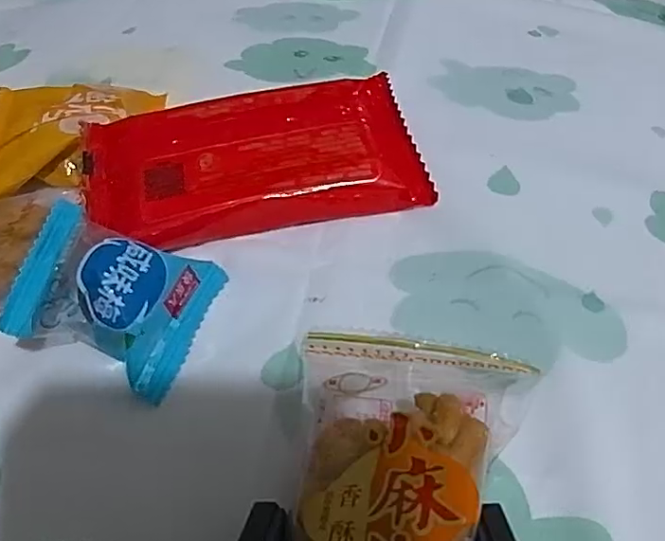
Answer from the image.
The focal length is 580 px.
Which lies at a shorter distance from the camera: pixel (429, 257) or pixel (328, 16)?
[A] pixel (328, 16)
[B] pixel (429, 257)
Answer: [B]
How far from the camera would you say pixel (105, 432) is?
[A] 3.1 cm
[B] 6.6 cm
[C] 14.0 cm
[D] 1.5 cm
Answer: [C]
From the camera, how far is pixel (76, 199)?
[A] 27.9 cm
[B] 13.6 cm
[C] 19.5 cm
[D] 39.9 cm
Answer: [C]
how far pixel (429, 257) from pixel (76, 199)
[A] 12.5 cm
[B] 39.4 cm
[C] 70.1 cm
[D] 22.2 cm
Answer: [A]
